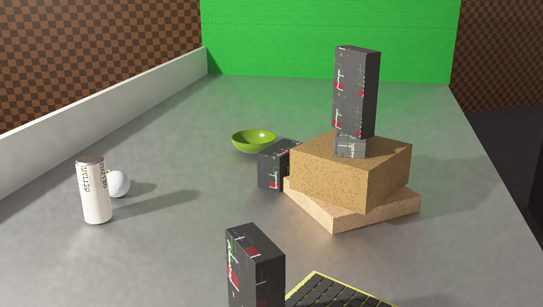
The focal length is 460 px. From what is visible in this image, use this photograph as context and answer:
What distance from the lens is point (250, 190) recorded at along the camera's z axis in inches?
42.02

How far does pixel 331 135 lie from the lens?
103.3 cm

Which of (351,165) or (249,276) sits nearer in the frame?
(249,276)

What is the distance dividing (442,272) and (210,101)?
3.949ft

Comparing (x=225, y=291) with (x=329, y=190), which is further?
(x=329, y=190)

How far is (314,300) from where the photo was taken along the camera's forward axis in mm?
685

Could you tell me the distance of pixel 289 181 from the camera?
102.6cm

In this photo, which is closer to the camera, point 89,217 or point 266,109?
point 89,217

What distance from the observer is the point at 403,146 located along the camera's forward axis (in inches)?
38.13

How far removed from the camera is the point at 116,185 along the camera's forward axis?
100.6 centimetres

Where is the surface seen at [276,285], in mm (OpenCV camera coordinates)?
(6, 156, 548)

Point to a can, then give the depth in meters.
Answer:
[94, 188], 0.894 meters

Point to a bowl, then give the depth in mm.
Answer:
(253, 139), 1342 mm

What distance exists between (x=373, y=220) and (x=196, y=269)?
14.24 inches

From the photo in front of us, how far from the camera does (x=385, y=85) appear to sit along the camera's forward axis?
201.7 cm

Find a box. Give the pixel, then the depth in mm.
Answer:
(275,164), 1035 mm

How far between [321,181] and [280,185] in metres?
0.15

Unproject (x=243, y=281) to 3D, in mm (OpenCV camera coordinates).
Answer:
(-35, 156, 567)

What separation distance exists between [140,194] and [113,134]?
45.0 cm

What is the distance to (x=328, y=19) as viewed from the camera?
6.727 feet
